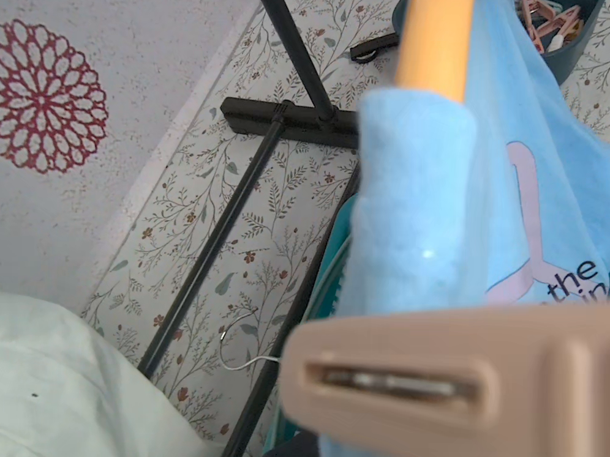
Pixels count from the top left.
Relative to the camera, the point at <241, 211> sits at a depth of 59.2 cm.
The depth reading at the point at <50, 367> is 35.3 cm.
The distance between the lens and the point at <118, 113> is 66.3 cm.
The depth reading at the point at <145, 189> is 70.0 cm.
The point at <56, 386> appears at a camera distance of 35.1 cm.
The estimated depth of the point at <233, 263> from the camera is 55.6 cm.
